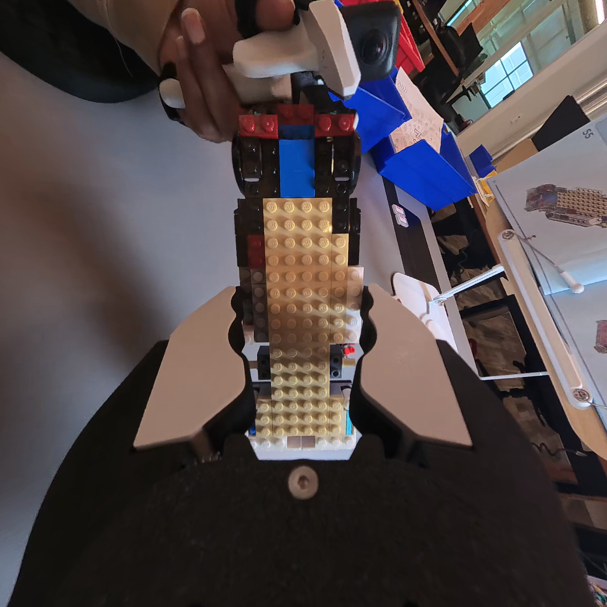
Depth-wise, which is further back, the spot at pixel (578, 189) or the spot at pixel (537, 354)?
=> spot at pixel (537, 354)
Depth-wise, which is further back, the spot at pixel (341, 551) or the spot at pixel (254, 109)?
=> spot at pixel (254, 109)
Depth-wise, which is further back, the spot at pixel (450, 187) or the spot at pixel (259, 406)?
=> spot at pixel (450, 187)
